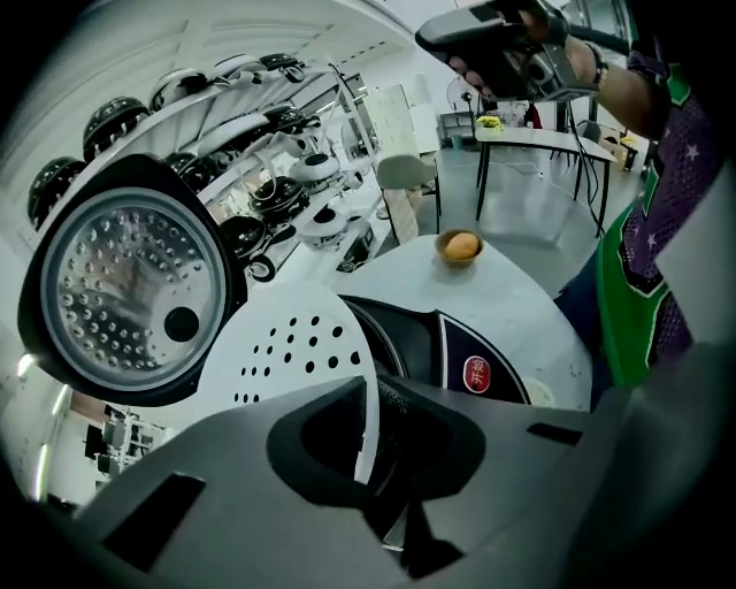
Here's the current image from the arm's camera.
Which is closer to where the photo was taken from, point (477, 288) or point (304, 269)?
Going with point (477, 288).
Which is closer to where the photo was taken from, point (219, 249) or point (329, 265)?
Going with point (219, 249).
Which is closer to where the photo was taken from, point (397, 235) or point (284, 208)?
Going with point (284, 208).
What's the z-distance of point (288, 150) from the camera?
Depth: 73.9 centimetres.
